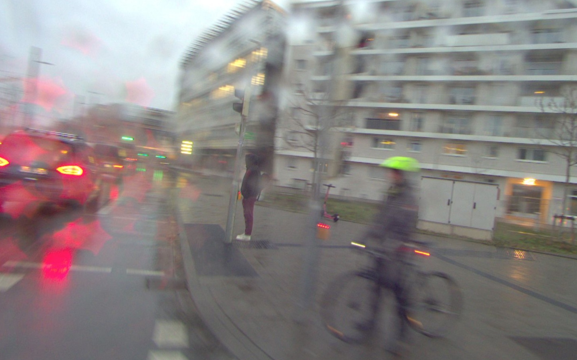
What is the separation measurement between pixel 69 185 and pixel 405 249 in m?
7.67

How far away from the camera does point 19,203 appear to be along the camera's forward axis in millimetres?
8441

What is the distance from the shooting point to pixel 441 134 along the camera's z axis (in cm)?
3739

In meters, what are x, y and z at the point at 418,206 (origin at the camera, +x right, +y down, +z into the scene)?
(1.27, 0.25, 3.73)

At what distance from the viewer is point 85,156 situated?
903cm

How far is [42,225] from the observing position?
8534mm

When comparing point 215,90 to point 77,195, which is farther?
point 215,90

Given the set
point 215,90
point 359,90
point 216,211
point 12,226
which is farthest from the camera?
point 215,90

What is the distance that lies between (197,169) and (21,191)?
6451 cm

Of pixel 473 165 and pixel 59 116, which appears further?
pixel 473 165

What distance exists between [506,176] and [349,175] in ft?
120

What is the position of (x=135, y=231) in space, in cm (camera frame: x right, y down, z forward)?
(-321, 105, 875)

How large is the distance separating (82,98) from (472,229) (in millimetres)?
11622

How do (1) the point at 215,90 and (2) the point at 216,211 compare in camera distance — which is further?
(1) the point at 215,90

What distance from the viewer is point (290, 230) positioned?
10.7 m

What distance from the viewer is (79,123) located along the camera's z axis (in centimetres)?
889

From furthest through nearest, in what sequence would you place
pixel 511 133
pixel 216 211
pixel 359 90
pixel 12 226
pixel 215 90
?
pixel 215 90, pixel 511 133, pixel 216 211, pixel 12 226, pixel 359 90

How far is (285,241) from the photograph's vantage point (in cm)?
900

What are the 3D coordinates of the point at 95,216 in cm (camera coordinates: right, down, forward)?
(-458, 85, 995)

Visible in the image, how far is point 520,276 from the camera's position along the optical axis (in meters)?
7.66

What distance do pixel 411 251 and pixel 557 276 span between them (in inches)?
252

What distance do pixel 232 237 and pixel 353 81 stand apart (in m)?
5.25

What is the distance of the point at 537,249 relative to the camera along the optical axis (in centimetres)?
1208
